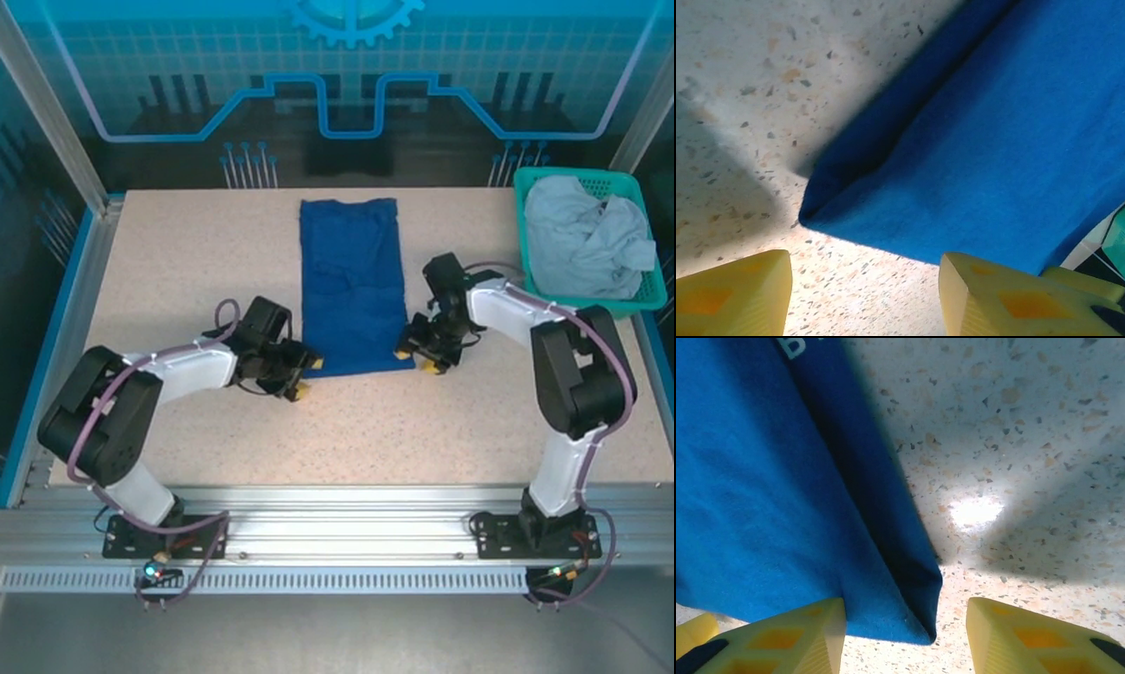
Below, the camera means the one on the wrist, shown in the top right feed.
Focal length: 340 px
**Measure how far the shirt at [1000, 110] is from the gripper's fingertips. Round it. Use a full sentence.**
Measured from the fingertips, the shirt at [1000, 110] is 0.06 m away.

